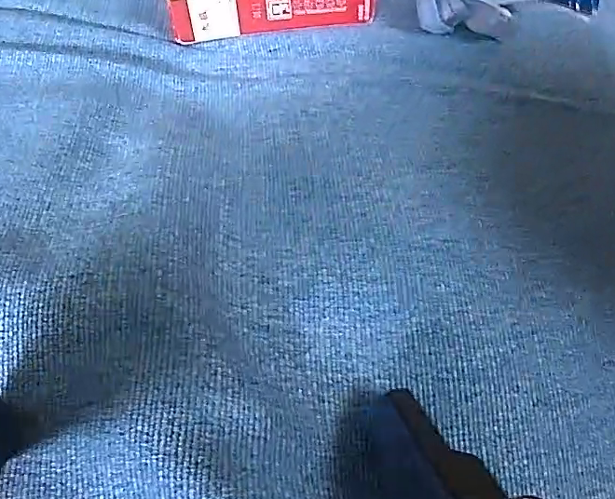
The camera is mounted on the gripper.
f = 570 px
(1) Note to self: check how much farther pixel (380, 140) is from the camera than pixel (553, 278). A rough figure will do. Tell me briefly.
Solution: Around 3 centimetres deeper.
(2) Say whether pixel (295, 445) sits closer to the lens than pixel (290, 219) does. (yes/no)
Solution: Yes.
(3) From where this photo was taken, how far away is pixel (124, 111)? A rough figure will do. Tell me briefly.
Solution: About 17 centimetres.
